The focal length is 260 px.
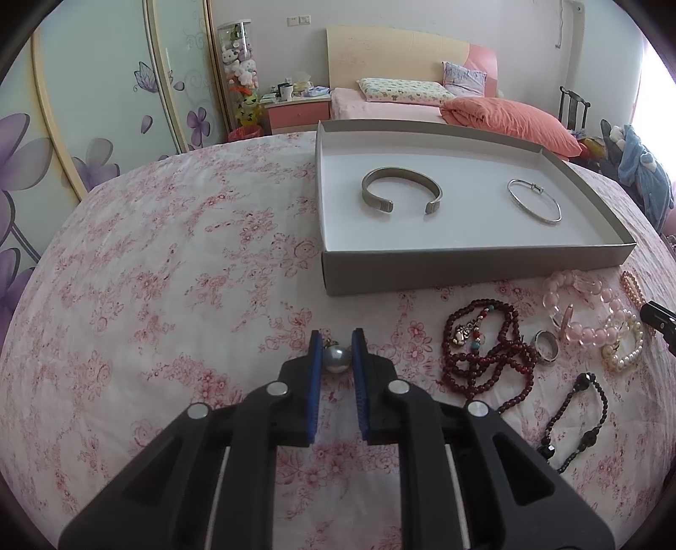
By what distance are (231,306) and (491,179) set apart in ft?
0.887

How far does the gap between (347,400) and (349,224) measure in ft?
0.386

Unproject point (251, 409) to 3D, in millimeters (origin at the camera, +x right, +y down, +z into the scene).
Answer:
(-24, 37, 63)

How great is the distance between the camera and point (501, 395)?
103mm

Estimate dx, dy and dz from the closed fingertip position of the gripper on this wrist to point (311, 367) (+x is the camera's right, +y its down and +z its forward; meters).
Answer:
(-0.009, -0.002, -0.043)

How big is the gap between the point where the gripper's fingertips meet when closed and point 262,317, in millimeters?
44

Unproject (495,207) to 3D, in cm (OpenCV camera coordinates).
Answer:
(14.3, -6.2, 19.7)

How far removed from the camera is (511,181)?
0.727 feet

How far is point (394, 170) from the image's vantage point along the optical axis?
0.713 feet

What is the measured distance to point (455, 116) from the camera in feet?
3.653

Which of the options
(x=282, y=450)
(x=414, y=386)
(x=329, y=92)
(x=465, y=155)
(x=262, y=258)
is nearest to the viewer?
(x=414, y=386)

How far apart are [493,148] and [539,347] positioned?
0.267m

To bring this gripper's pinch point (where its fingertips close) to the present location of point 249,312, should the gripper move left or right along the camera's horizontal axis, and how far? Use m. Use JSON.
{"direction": "left", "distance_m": 0.049}

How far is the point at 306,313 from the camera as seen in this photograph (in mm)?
140

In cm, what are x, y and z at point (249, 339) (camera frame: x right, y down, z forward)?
(-4.6, 3.3, 13.0)

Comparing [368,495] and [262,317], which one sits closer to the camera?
[368,495]

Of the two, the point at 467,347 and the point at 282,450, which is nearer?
the point at 282,450

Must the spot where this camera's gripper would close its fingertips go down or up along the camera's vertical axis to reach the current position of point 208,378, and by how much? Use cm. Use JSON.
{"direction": "down", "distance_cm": 1.8}

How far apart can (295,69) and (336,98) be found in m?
0.518

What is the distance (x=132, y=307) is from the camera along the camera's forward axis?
0.470 ft

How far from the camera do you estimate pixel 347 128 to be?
254mm

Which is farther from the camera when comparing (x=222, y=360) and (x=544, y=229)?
(x=544, y=229)

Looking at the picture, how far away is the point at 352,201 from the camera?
20.0cm

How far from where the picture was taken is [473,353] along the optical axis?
11.9 cm

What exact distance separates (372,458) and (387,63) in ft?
7.320

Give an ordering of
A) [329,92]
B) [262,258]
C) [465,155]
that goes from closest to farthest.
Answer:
[262,258] < [465,155] < [329,92]

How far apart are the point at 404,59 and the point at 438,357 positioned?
221.7cm
